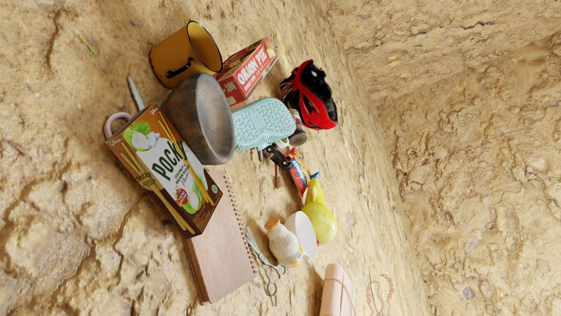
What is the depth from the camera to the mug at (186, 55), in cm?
73.3
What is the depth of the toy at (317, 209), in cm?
108.8
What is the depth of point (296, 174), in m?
1.122
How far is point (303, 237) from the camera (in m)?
0.939
